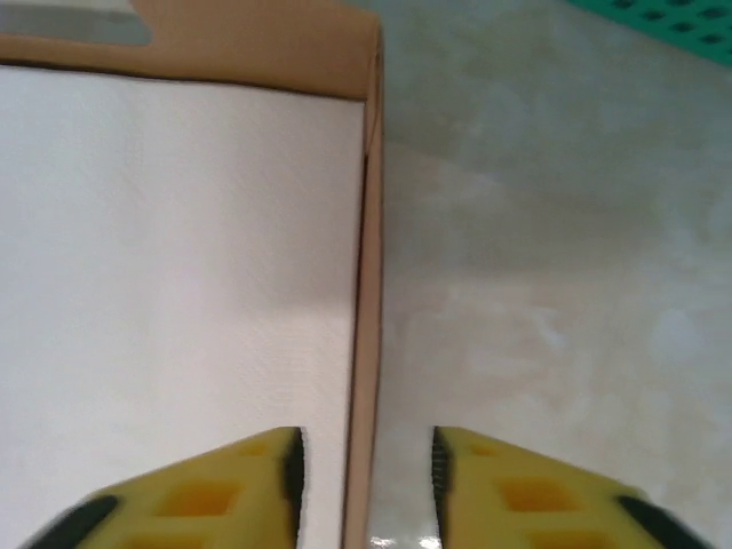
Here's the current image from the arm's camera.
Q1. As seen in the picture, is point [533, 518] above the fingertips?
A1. no

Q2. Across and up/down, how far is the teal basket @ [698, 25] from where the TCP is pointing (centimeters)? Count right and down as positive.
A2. (10.5, -8.3)

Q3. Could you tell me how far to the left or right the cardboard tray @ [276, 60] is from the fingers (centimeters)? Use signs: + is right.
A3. -2.9

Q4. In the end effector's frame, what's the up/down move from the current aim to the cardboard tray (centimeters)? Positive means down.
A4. -7.3

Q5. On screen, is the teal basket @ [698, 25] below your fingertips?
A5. no

